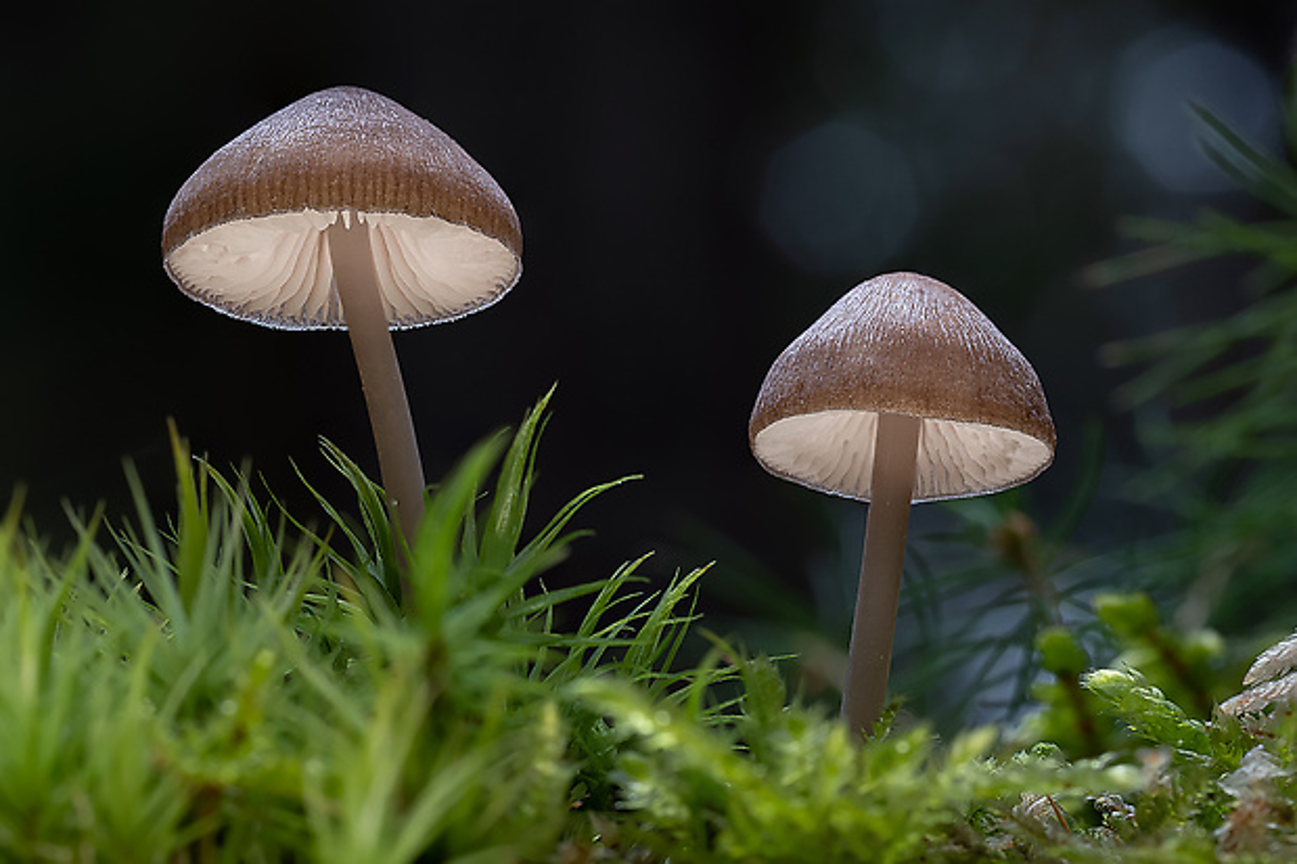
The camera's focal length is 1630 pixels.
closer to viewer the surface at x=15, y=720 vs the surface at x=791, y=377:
The surface at x=15, y=720.
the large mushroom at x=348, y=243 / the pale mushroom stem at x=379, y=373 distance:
12 millimeters.
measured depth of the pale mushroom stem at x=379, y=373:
123 millimeters.
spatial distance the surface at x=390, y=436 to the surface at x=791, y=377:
30 millimeters.
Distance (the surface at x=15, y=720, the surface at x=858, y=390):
60 millimeters.
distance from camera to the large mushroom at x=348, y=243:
129 millimeters.
